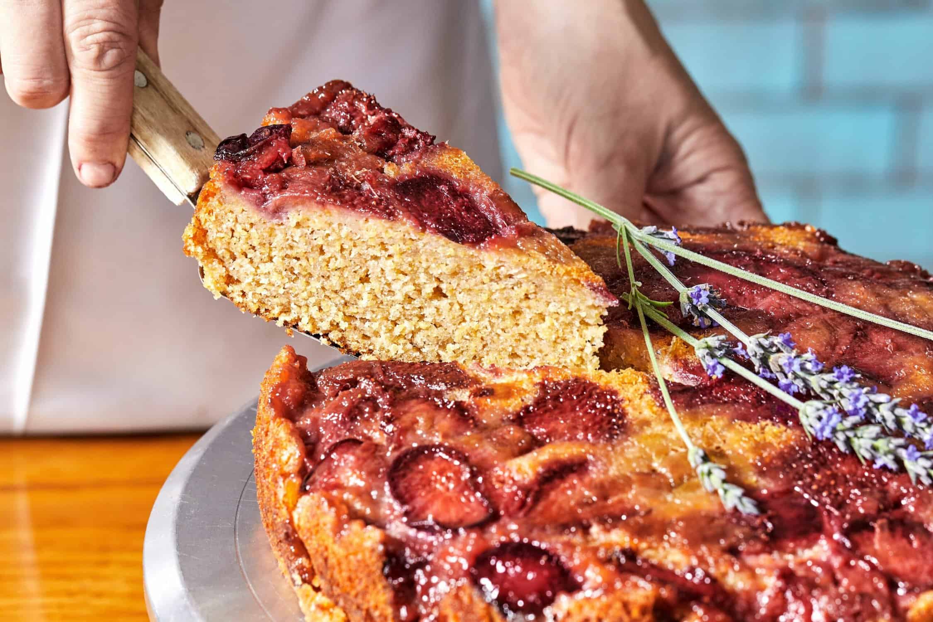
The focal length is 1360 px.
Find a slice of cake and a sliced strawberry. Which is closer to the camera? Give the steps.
Slice of cake: pixel (389, 241), depth ≈ 37.1 cm
Sliced strawberry: pixel (521, 577), depth ≈ 30.3 cm
Comparison: 30.3 < 37.1
Closer: sliced strawberry
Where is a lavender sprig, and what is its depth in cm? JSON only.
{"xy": [695, 452], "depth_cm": 31.8}
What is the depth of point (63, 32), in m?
0.384
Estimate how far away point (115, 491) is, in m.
0.462
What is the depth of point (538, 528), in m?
0.310
